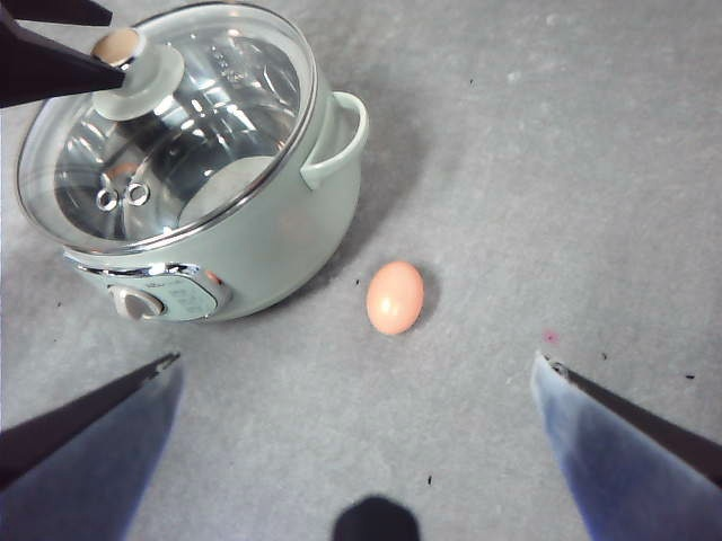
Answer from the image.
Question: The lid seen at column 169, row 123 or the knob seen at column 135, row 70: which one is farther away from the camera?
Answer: The lid sits farther back.

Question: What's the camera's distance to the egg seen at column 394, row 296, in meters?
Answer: 0.375 m or so.

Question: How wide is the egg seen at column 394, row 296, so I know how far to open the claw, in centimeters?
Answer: Around 4.4 cm, I'd say.

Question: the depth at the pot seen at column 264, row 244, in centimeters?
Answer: About 35.4 cm from the camera.

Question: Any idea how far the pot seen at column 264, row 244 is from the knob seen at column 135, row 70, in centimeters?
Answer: That's roughly 13.8 cm.

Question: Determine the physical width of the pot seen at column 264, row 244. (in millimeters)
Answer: Best guess: 225 mm.

